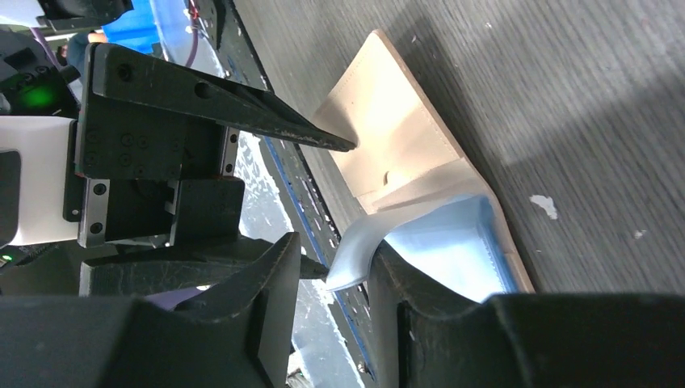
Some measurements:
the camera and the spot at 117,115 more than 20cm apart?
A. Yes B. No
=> B
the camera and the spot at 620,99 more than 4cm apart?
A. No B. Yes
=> B
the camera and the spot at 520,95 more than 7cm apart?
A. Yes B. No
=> A
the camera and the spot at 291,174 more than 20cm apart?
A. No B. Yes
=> B
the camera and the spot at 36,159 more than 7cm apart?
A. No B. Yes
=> B
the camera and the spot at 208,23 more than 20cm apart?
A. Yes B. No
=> A
